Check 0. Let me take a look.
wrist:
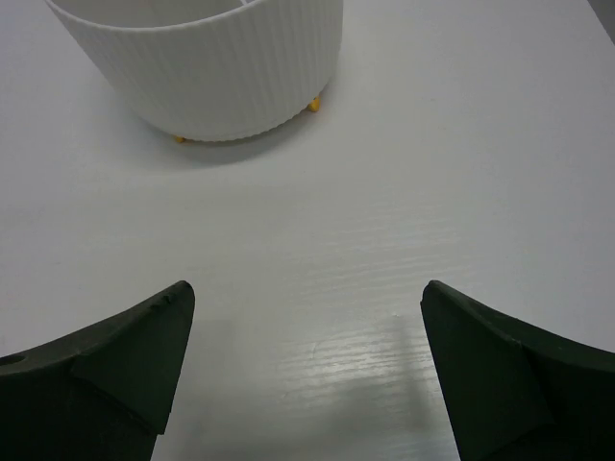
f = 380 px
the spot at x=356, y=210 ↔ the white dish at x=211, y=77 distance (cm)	10.2
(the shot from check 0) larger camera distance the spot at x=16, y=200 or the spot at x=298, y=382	spot at x=16, y=200
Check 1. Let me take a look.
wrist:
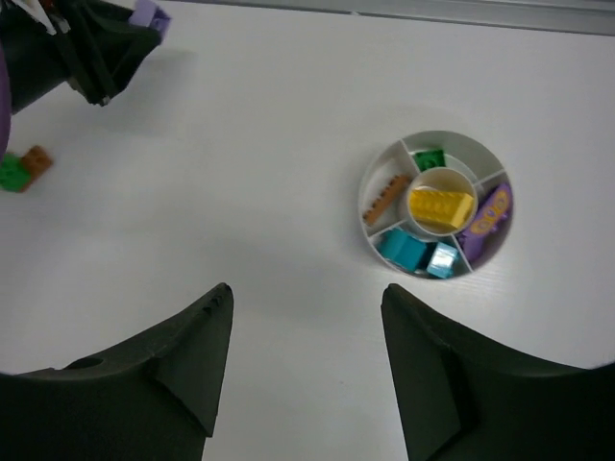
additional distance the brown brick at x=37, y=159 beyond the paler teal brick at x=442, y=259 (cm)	13.6
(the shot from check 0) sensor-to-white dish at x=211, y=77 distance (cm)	18.2
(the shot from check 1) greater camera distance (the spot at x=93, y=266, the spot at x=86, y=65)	spot at x=93, y=266
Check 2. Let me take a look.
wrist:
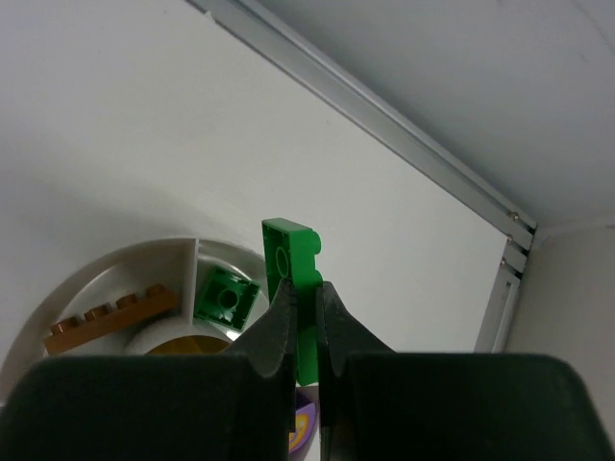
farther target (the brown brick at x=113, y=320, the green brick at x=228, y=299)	green brick
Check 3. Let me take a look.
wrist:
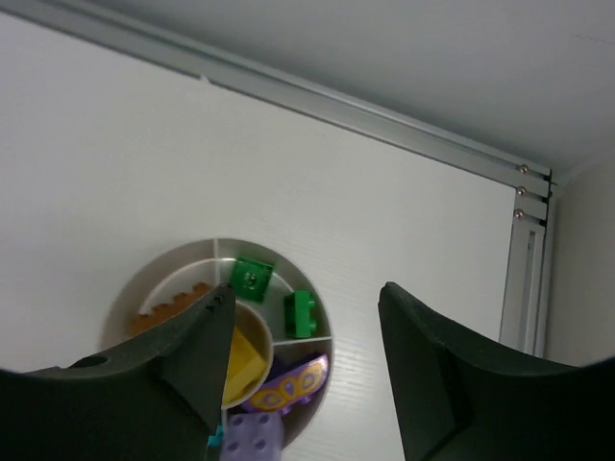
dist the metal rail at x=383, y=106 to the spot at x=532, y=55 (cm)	15.2
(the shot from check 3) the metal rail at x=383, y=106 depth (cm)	43.0
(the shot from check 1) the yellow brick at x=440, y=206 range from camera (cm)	35.5
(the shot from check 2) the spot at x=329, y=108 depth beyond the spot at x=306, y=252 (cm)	19.4
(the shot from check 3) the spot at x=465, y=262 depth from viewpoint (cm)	38.8
